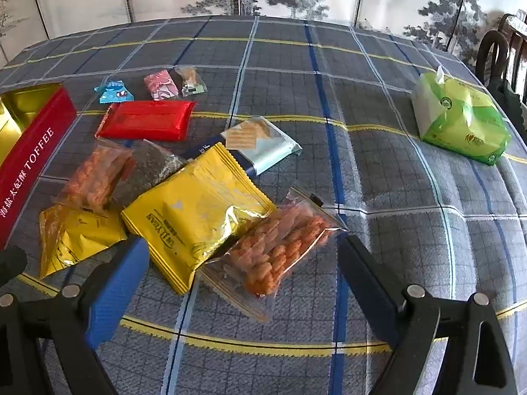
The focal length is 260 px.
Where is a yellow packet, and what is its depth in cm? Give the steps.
Pixel: (208, 202)
Endpoints: (167, 180), (221, 243)
Apparent size = √((221 − 167)² + (243 − 180)²) = 83 px
Actual size ≈ 5.9 cm
Depth = focal length × actual size / apparent size = 260 × 5.9 / 83 = 18.5 cm
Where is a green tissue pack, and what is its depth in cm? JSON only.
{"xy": [457, 118], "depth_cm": 21.6}
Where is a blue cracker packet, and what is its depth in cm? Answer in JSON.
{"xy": [114, 91], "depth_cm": 29.0}
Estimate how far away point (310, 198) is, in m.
0.201
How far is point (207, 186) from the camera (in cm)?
18.4
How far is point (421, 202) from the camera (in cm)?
19.0
